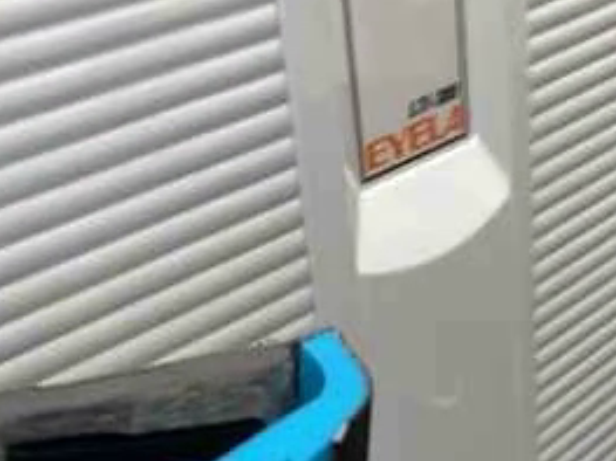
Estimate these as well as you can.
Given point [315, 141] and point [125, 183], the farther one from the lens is point [315, 141].
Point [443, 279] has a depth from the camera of 268 mm.
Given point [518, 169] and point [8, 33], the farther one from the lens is point [518, 169].
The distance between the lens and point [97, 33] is 186 mm.
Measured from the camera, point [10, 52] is 176 mm away.
